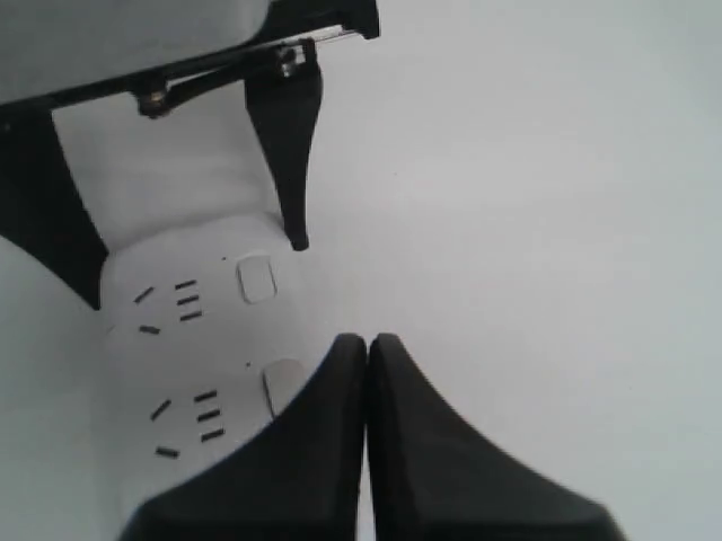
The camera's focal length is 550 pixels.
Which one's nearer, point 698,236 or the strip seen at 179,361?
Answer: the strip seen at 179,361
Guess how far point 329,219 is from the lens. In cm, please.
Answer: about 24.1 centimetres
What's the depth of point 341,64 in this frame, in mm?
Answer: about 279 millimetres
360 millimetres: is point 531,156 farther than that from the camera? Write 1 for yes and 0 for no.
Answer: 0
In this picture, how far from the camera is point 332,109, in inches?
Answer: about 10.5 inches
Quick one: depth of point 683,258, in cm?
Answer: about 23.5 centimetres
